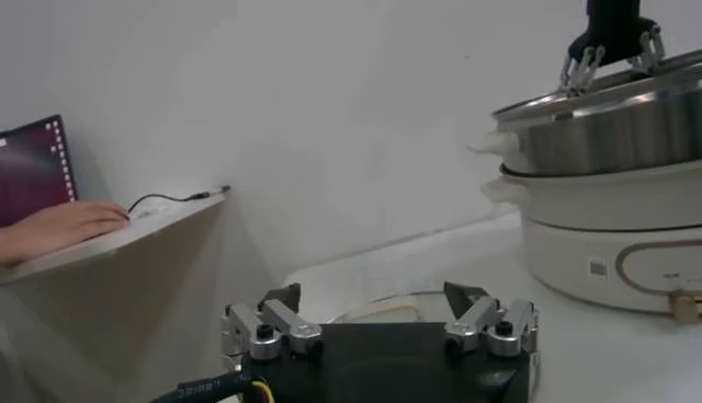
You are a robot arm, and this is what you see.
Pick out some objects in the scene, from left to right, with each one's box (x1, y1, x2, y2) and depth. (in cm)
- computer monitor: [0, 115, 78, 228]; 76.8 cm
- white electric cooker: [473, 51, 702, 322]; 32.1 cm
- stainless steel steamer pot: [486, 51, 702, 176]; 29.8 cm

